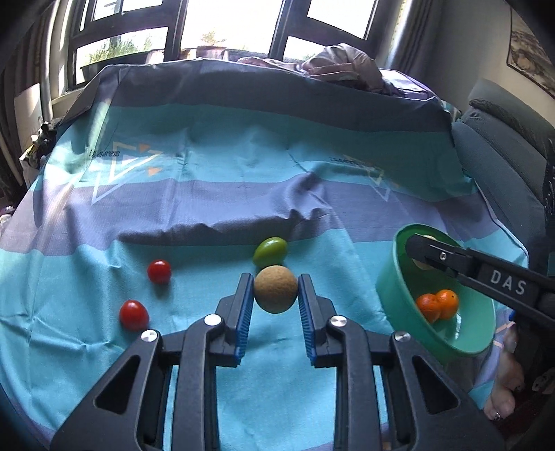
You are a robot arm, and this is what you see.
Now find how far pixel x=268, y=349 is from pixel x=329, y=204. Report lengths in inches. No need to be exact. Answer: 11 in
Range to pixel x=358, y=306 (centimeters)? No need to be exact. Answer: 22 cm
